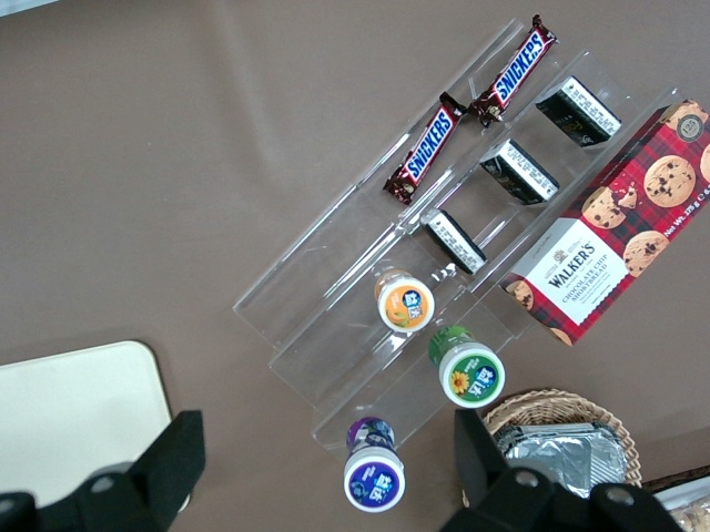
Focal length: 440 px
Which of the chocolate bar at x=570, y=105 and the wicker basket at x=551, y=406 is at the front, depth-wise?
chocolate bar

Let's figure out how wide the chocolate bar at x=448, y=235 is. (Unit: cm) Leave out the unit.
2.7

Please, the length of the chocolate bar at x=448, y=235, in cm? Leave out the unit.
7.6

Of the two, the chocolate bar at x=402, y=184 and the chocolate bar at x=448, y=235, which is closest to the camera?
chocolate bar at x=448, y=235

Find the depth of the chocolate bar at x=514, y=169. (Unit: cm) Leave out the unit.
42.3

